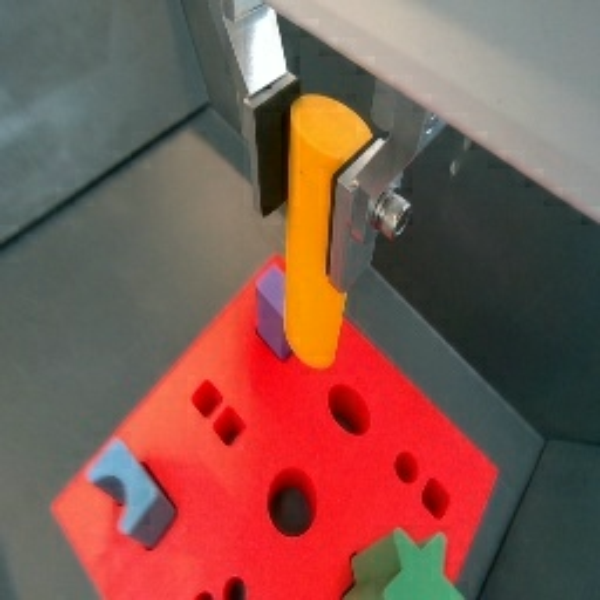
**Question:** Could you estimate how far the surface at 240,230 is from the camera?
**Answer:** The surface at 240,230 sits 0.420 metres from the camera.

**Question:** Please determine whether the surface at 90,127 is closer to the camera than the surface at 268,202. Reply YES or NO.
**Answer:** NO

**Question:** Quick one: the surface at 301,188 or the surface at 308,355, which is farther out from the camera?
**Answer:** Checking the surface at 308,355 against the surface at 301,188, the farther from the camera turns out to be the surface at 308,355.

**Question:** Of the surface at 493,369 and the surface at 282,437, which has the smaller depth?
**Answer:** Looking at the surface at 493,369 and the surface at 282,437, the camera sits closer to the surface at 282,437.

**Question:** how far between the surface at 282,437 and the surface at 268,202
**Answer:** The distance separating the surface at 282,437 and the surface at 268,202 is roughly 0.167 metres.

